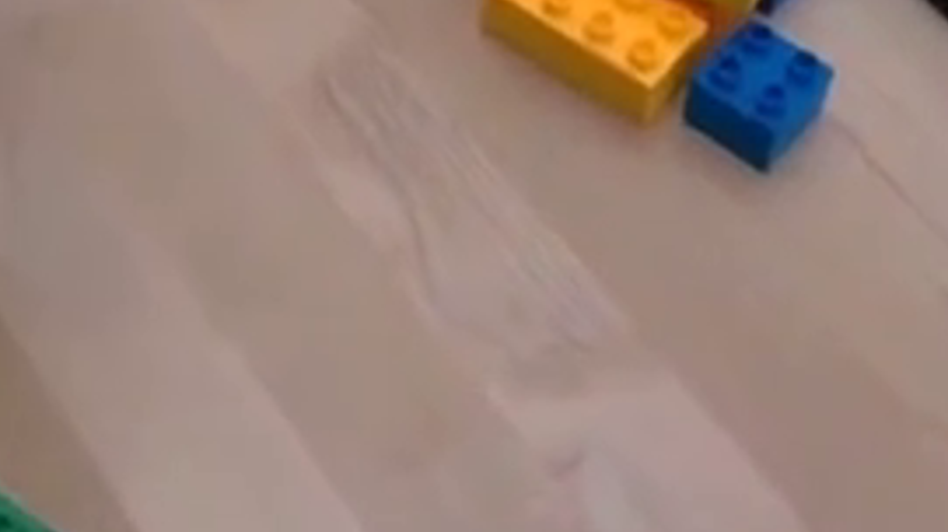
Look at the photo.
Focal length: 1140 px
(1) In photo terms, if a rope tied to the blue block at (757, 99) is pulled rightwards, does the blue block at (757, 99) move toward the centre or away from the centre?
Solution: away from the centre
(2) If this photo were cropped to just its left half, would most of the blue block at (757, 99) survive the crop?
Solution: no
